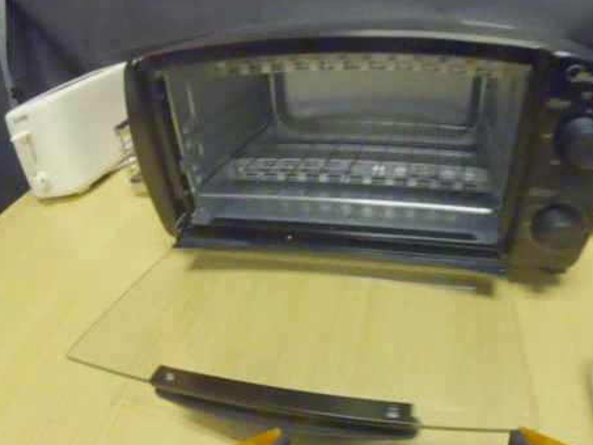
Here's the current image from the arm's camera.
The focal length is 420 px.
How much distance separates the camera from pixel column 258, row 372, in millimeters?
253 mm
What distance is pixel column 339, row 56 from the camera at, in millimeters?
245 mm
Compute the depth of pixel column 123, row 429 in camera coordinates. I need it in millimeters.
224 mm
